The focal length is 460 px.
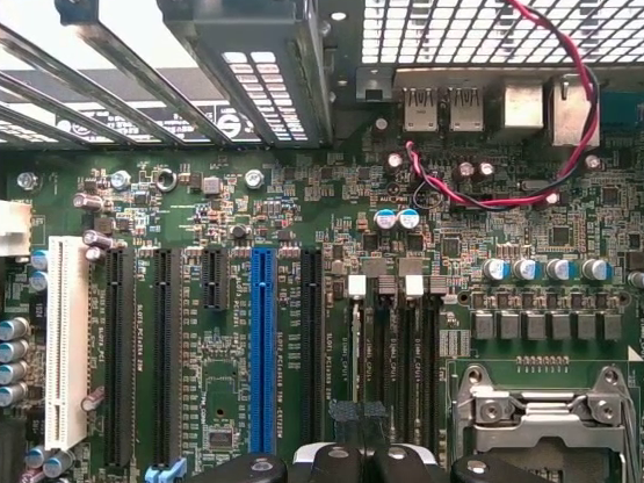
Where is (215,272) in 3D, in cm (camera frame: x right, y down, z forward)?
(-4.4, 1.3, 19.2)

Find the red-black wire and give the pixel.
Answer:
[574, 58]

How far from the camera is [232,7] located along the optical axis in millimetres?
87

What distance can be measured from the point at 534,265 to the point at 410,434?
3.40 inches

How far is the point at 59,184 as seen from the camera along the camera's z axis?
203mm

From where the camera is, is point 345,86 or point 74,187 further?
point 74,187

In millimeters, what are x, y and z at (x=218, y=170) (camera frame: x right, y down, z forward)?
(-44, -31, 199)

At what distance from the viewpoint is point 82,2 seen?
90 mm

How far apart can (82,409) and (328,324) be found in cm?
10.6

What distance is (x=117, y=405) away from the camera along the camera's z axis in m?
0.191

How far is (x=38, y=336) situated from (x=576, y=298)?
230 millimetres

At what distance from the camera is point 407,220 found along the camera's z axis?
184 mm

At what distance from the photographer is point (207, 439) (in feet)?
0.643

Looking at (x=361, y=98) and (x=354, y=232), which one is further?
(x=354, y=232)

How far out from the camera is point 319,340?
191mm

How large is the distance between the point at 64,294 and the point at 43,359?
0.117ft

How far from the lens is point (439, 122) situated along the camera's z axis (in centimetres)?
18.3

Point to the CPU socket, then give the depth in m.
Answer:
(558, 420), 0.180 m
